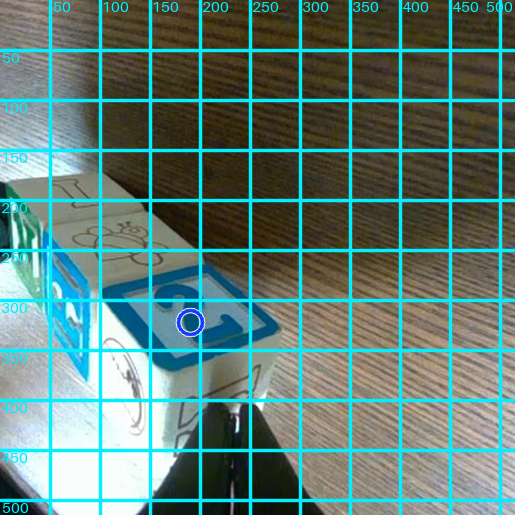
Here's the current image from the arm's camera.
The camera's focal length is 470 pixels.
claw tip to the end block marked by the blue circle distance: 2.2 centimeters.
